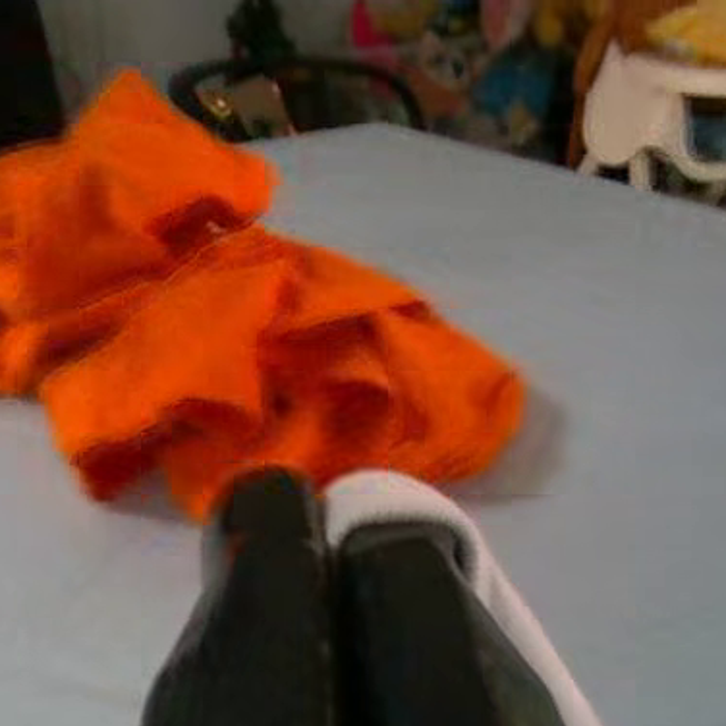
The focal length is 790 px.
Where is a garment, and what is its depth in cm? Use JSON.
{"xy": [103, 280], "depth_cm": 31.6}
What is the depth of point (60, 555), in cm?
26.7
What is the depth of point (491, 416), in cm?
28.6
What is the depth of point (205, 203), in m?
0.340
